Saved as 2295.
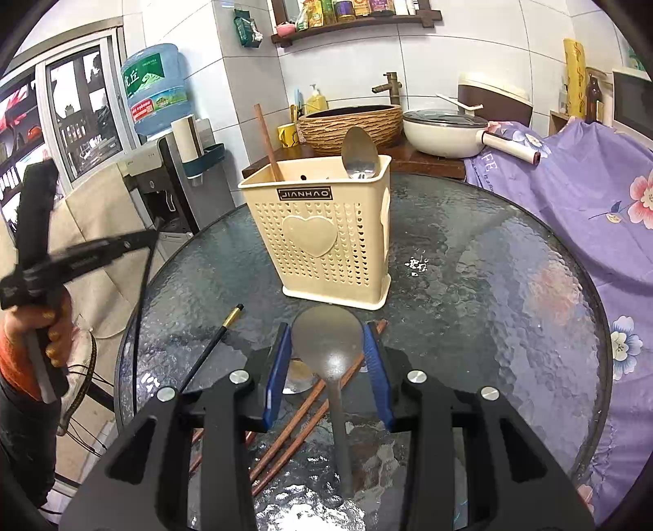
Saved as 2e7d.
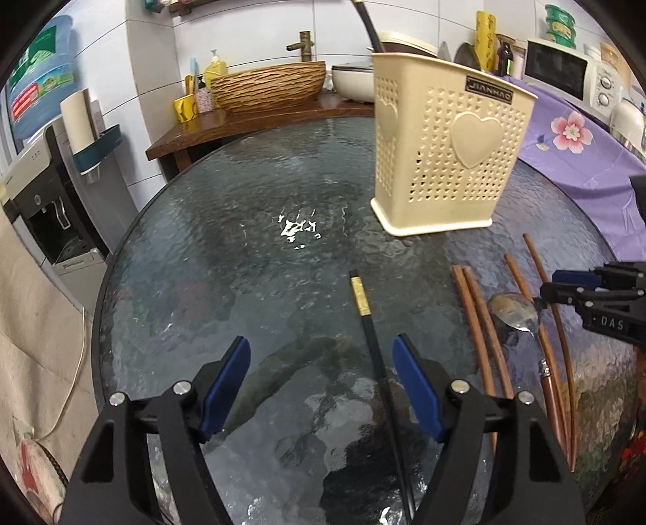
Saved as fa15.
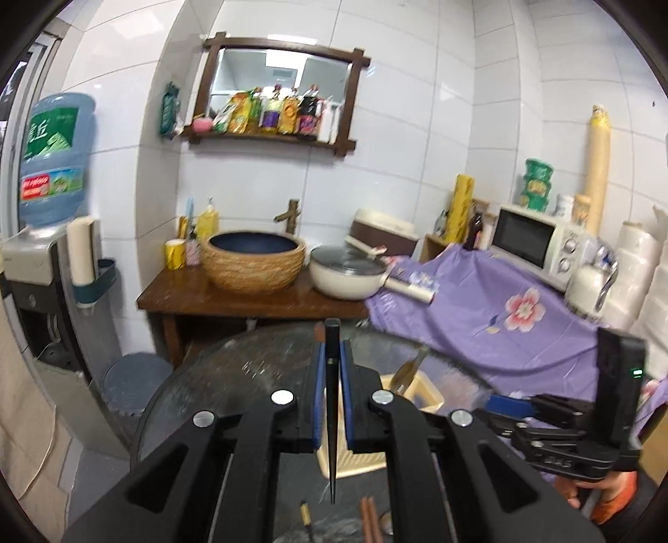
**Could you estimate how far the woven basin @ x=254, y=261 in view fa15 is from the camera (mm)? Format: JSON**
{"estimate_mm": 746}

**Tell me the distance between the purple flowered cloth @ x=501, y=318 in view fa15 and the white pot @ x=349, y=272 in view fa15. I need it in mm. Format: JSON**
{"estimate_mm": 598}

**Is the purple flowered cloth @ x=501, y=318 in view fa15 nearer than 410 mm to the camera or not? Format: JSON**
{"estimate": false}

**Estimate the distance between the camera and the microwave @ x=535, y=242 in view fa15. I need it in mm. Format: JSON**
{"estimate_mm": 779}

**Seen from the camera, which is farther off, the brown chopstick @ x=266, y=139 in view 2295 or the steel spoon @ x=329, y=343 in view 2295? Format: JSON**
{"estimate": "brown chopstick"}

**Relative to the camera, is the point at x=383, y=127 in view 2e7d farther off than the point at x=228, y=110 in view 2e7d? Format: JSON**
{"estimate": false}

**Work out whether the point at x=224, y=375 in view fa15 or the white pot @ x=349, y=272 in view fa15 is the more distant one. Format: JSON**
{"estimate": "white pot @ x=349, y=272 in view fa15"}

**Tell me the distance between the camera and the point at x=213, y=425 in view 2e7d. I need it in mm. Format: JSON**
{"estimate_mm": 65}

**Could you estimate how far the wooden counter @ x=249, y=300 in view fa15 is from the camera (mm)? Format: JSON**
{"estimate_mm": 793}

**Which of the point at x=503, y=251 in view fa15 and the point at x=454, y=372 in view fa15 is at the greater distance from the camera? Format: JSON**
{"estimate": "point at x=503, y=251 in view fa15"}

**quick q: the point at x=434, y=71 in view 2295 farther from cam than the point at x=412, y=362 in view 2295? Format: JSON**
{"estimate": true}

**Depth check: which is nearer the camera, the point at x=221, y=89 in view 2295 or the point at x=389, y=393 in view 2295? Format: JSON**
{"estimate": "point at x=389, y=393 in view 2295"}

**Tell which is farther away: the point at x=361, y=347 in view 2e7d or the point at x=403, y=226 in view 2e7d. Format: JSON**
{"estimate": "point at x=403, y=226 in view 2e7d"}

